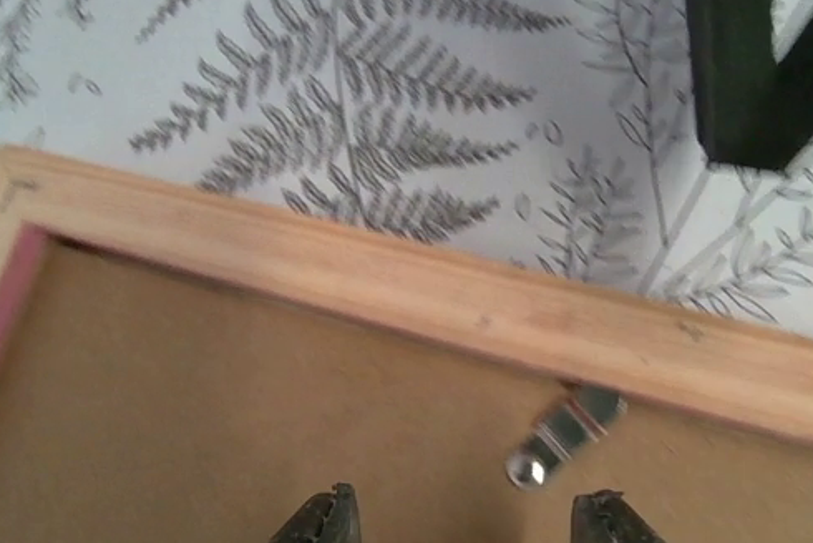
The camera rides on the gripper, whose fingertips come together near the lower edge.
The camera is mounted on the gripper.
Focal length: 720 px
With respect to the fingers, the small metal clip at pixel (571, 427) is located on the right.
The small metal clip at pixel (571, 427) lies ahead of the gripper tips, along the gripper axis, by 2.5 cm.
